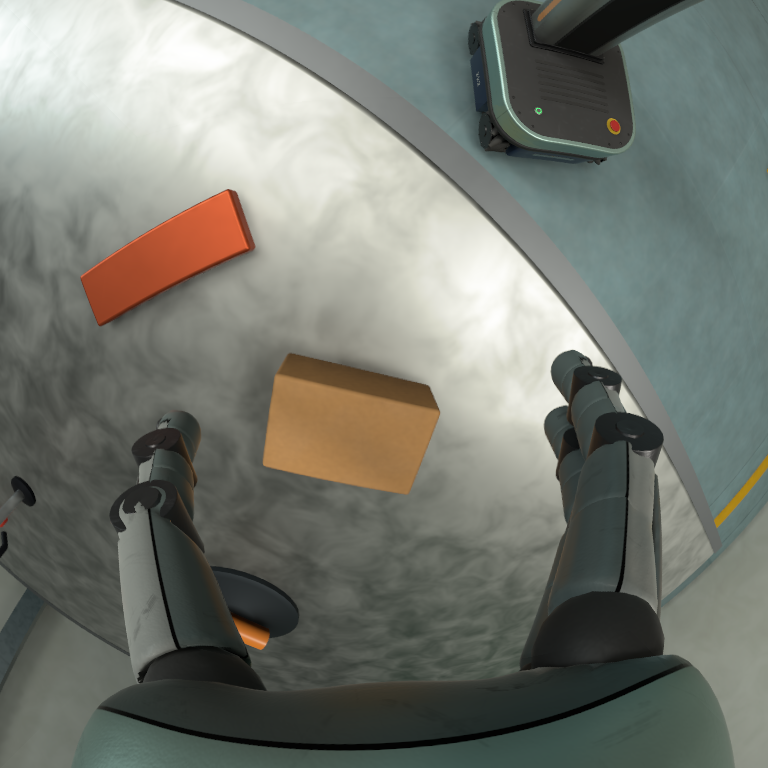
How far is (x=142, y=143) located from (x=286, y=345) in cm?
21.7

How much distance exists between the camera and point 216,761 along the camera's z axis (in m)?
0.017

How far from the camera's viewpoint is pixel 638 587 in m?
0.036

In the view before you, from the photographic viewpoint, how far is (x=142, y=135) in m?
0.202

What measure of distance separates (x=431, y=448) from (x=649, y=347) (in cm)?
136.0

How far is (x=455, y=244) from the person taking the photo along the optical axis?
259mm

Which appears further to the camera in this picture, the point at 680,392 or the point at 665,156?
the point at 680,392

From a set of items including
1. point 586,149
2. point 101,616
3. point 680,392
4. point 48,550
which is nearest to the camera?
point 48,550

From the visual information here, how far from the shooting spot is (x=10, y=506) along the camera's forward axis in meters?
0.296

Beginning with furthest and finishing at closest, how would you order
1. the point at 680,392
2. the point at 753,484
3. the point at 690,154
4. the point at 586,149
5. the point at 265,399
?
the point at 753,484
the point at 680,392
the point at 690,154
the point at 586,149
the point at 265,399

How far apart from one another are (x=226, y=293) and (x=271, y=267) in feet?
0.139

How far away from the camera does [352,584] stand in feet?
1.326

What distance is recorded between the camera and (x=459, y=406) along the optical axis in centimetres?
31.3

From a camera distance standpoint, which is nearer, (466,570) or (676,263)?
(466,570)

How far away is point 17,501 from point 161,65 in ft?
1.847

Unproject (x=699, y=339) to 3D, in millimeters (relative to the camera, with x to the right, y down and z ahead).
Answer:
(1411, -199, 1196)

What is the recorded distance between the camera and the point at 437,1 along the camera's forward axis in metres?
0.688

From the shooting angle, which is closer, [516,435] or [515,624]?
[516,435]

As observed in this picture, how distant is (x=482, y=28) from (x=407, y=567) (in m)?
1.206

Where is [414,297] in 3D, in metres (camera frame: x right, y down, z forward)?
(0.023, -0.066, 0.274)

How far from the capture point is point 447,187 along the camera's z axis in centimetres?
24.1

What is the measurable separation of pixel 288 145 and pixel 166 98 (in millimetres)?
122

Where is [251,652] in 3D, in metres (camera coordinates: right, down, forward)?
(-0.230, 0.467, 0.486)
